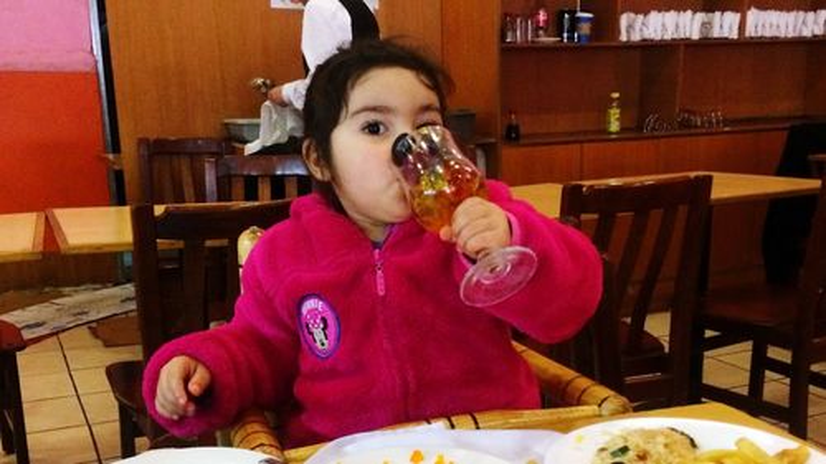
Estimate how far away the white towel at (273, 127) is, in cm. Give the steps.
Edge pixels: (244, 153), (300, 112)
Physical size: about 29.9 cm
Size in the image = sqrt((300 - 244)^2 + (153 - 112)^2) = 69 px
Focal length: about 770 px
Distance = focal length * physical size / size in the image = 770 * 29.9 / 69 = 333.7 cm
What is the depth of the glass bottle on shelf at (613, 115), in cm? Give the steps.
Edge pixels: (614, 91), (613, 133)
Physical size: about 24.3 cm
Size in the image = sqrt((614 - 613)^2 + (133 - 91)^2) = 42 px
Distance = focal length * physical size / size in the image = 770 * 24.3 / 42 = 445.5 cm
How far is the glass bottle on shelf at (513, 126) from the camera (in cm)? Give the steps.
Edge pixels: (511, 111), (511, 142)
Physical size: about 16.5 cm
Size in the image = 142 - 111 = 31 px
Distance = focal length * physical size / size in the image = 770 * 16.5 / 31 = 409.8 cm
